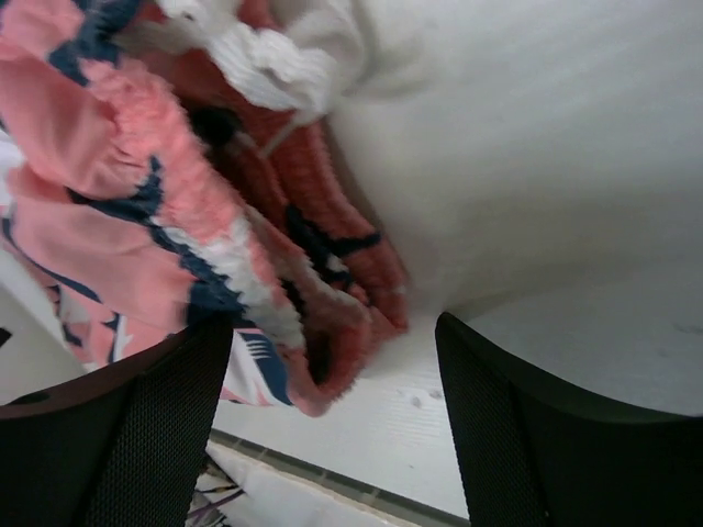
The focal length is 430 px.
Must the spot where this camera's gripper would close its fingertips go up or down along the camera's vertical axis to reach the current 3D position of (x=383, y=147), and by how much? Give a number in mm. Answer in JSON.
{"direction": "up", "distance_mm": 50}

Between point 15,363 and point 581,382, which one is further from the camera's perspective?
point 15,363

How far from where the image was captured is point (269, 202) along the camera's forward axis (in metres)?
0.125

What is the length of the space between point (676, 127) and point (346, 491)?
0.332 meters

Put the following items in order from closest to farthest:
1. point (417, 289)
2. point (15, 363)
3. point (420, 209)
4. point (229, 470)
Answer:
point (420, 209) < point (417, 289) < point (229, 470) < point (15, 363)

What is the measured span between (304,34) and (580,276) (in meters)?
0.093

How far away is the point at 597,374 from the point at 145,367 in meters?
0.121

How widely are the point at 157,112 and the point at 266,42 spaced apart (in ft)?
0.091

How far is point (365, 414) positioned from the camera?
0.749 feet

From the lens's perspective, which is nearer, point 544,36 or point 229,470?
point 544,36

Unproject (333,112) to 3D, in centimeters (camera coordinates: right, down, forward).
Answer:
(-0.5, -4.4, 12.0)

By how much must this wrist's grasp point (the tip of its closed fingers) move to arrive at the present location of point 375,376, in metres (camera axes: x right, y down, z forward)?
(0.017, 0.032, 0.048)

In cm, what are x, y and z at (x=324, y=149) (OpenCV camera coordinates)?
(-0.8, -3.5, 12.3)

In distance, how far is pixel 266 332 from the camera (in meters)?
0.115

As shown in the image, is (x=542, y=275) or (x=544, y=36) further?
(x=542, y=275)

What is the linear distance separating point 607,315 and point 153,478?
11.5cm

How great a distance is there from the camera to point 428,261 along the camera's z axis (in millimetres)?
135

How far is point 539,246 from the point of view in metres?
0.109

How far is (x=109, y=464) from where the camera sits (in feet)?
0.242

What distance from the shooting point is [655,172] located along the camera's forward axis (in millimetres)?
85

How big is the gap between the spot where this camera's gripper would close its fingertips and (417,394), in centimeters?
6.3

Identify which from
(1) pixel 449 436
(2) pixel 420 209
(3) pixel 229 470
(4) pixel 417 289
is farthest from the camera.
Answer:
(3) pixel 229 470

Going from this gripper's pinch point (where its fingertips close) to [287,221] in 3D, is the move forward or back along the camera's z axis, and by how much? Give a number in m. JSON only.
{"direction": "back", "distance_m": 0.021}

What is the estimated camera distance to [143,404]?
0.086 metres

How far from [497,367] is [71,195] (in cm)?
11.8

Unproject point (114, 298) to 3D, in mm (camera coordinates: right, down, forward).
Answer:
(-71, 8, 129)

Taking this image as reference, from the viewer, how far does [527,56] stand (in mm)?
85
